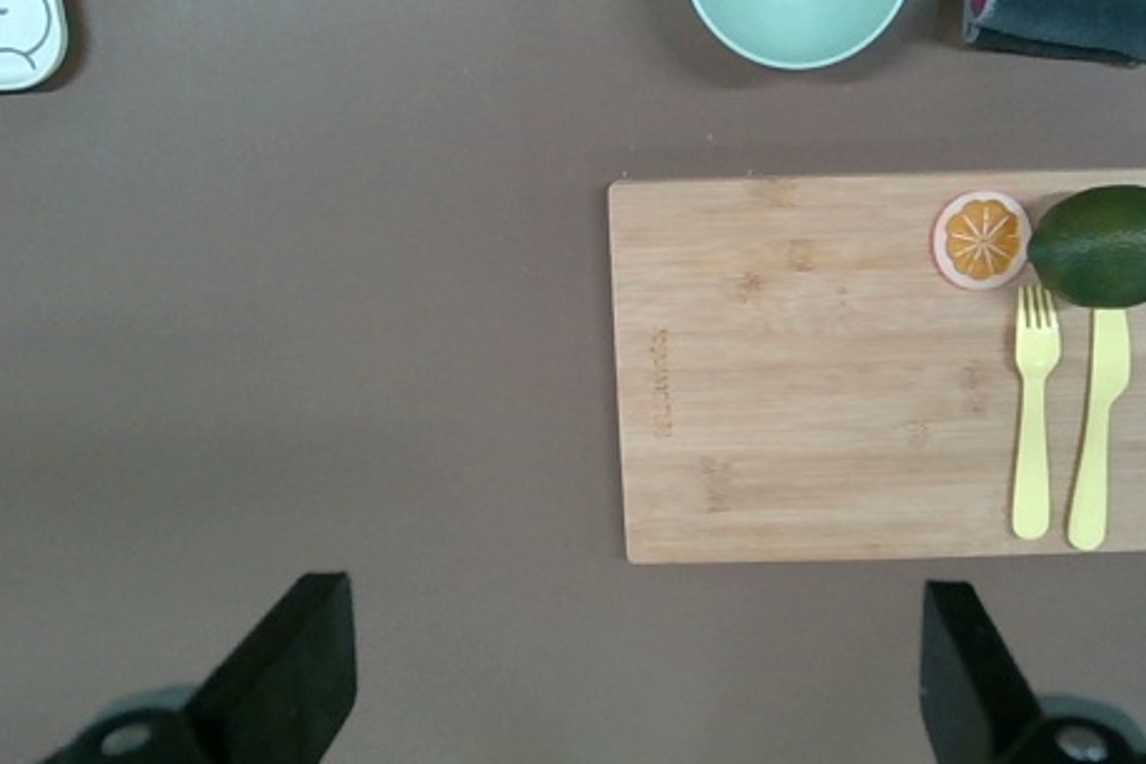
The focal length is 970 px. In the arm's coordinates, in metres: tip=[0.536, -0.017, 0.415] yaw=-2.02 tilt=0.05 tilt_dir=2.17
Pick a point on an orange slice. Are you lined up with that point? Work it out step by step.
Orange slice: pixel (984, 228)
Spot straight below the gripper: (703, 241)
Error right in the image: about 0.162 m
Error up in the image: about 0.006 m
Image right, in the arm's axes = (cos(yaw), sin(yaw)) = (cos(-2.02), sin(-2.02)) = (-0.434, -0.901)
Image up, in the arm's axes = (-sin(yaw), cos(yaw)) = (0.901, -0.434)
Move = error right * image right + error up * image up = 0.162 * (-0.434, -0.901) + 0.006 * (0.901, -0.434) = (-0.065, -0.149) m
Goal = tip + move = (0.536, -0.017) + (-0.065, -0.149) = (0.471, -0.166) m
Length of the move = sqrt((-0.065)^2 + (-0.149)^2) = 0.163 m
Lined up (within 0.02 m)? 0.163 >= 0.02, so no
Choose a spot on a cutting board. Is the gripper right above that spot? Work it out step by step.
Cutting board: pixel (817, 398)
Spot straight below the gripper: (703, 241)
Error right in the image: about 0.067 m
Error up in the image: about -0.097 m
Image right, in the arm's axes = (cos(yaw), sin(yaw)) = (cos(-2.02), sin(-2.02)) = (-0.434, -0.901)
Image up, in the arm's axes = (-sin(yaw), cos(yaw)) = (0.901, -0.434)
Move = error right * image right + error up * image up = 0.067 * (-0.434, -0.901) + (-0.097) * (0.901, -0.434) = (-0.116, -0.018) m
Goal = tip + move = (0.536, -0.017) + (-0.116, -0.018) = (0.420, -0.035) m
Length of the move = sqrt((-0.116)^2 + (-0.018)^2) = 0.117 m
Lined up (within 0.02 m)? 0.117 >= 0.02, so no
